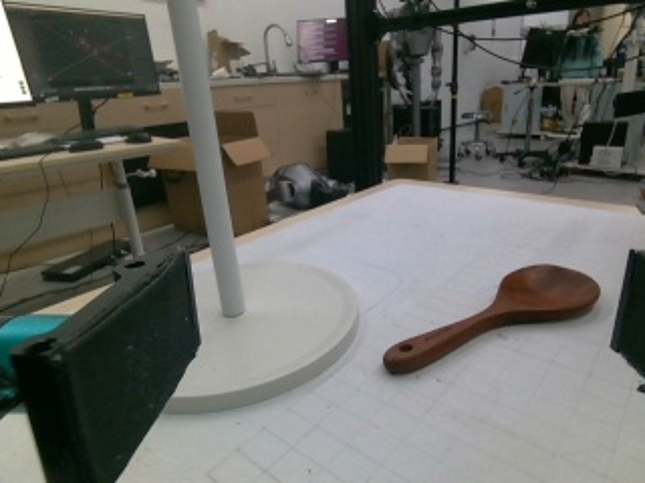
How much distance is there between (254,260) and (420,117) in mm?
3294

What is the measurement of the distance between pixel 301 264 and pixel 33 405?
1.322ft

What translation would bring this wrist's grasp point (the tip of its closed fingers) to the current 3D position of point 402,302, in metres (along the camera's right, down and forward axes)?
(0.054, 0.049, 0.285)

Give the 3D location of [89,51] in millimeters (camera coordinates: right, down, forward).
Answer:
(-850, -701, 1679)

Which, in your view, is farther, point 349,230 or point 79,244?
point 79,244

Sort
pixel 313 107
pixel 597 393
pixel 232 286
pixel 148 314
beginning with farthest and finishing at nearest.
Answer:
pixel 313 107, pixel 232 286, pixel 597 393, pixel 148 314

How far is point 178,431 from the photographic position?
27.0cm

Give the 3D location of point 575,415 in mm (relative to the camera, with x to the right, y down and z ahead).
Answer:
(151, 104, 246)

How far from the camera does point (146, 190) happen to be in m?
2.50

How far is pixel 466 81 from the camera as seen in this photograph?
4.04 meters

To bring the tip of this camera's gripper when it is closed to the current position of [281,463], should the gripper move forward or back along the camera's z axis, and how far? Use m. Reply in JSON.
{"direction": "forward", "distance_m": 0.127}

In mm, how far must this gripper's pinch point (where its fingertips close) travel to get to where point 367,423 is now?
179

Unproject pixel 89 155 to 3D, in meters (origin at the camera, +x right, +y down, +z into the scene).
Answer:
(-0.748, -0.278, 1.481)

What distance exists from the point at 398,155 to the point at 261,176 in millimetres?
906

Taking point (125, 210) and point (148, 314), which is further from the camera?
point (125, 210)

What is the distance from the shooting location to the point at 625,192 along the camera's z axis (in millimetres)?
2795

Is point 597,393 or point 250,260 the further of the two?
point 250,260

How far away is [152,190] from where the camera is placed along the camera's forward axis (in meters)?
2.52

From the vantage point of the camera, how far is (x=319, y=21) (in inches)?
133.79

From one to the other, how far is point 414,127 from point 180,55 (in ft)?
11.03

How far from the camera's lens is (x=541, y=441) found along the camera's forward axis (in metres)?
0.23

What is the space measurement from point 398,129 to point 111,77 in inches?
93.42

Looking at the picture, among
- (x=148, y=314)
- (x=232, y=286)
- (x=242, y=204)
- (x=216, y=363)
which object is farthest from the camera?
(x=242, y=204)

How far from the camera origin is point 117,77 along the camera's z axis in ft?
5.80

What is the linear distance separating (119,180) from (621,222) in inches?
71.69

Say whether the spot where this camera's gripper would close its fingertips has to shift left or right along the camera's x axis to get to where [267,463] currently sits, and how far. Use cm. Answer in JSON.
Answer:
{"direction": "left", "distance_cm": 4.9}

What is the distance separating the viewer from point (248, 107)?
2.99m
